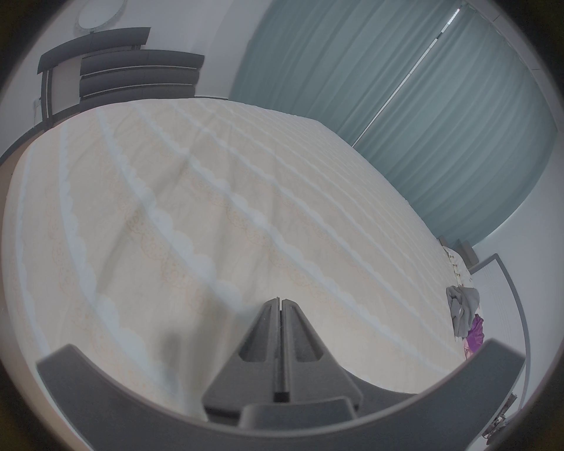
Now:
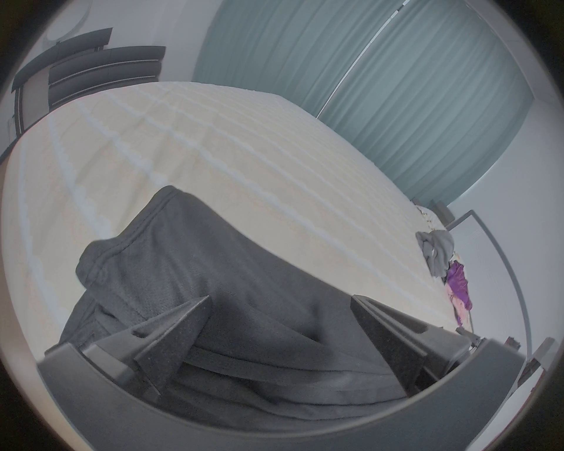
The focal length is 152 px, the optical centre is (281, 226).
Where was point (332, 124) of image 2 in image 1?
[367, 154]
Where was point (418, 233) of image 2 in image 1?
[448, 289]
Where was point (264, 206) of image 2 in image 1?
[344, 318]
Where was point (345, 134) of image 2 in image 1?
[380, 166]
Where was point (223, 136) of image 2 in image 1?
[289, 201]
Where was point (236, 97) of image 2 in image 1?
[284, 128]
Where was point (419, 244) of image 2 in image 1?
[448, 302]
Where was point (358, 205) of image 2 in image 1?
[409, 277]
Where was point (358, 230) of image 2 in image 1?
[410, 314]
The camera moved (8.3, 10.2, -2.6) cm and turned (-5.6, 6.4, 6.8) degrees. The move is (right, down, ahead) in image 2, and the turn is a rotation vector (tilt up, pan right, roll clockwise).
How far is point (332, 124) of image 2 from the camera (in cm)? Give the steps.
Match in image 1: (367, 154)
Lens distortion: too large to triangulate
Estimated depth: about 118.3 cm
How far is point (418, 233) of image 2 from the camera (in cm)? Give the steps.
Match in image 1: (448, 289)
Lens distortion: too large to triangulate
Estimated depth: about 50.2 cm
